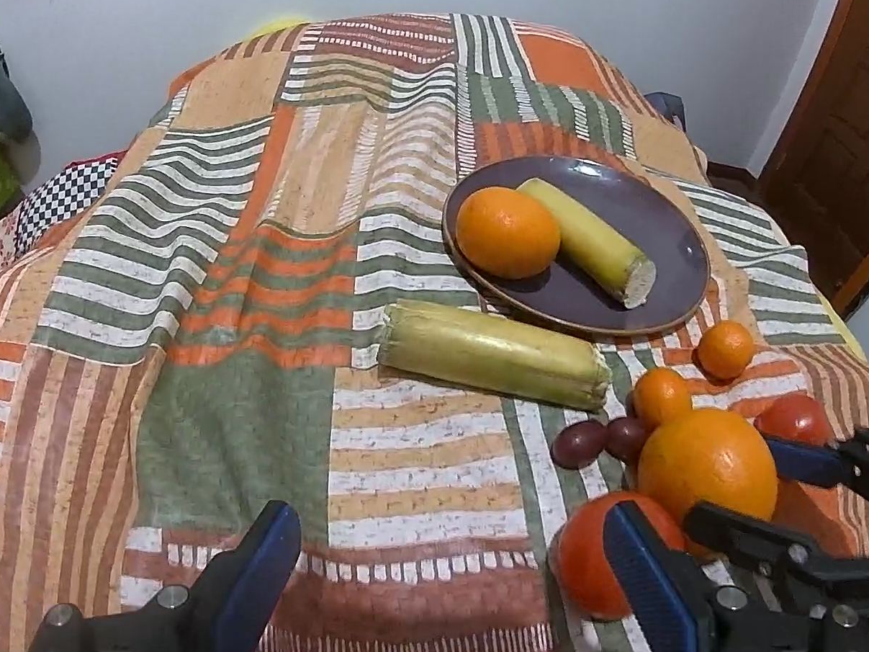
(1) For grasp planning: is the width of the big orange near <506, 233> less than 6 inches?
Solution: Yes
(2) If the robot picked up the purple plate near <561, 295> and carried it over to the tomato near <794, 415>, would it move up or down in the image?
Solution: down
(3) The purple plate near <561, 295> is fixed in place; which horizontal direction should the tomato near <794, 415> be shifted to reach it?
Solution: left
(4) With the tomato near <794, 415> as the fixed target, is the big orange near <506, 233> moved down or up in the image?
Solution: down
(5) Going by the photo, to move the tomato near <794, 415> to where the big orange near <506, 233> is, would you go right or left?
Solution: left
